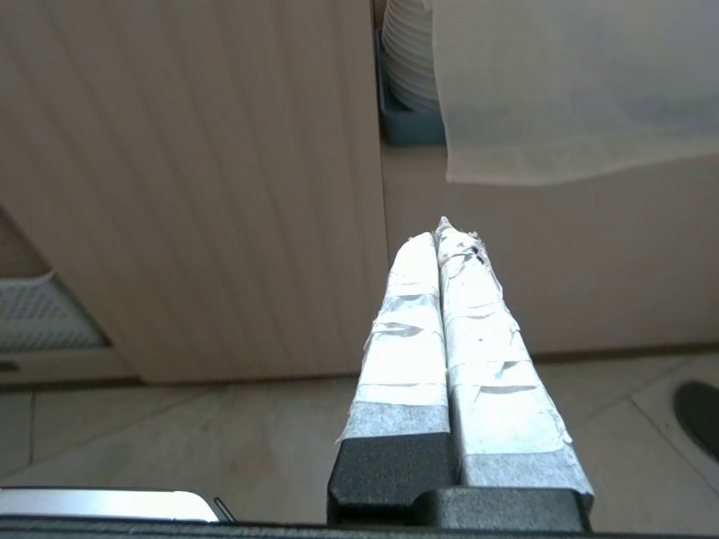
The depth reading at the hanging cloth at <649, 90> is 49.3 centimeters.
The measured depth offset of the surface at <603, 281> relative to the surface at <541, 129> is 14.4 centimeters.
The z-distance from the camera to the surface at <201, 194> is 52.7 centimeters.
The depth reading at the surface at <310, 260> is 59.9 centimeters.
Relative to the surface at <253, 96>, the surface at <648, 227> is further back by 13.1 centimeters.
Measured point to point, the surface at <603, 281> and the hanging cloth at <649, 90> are 26.2 centimeters apart.
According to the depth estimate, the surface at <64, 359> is 80.4 centimeters from the camera.
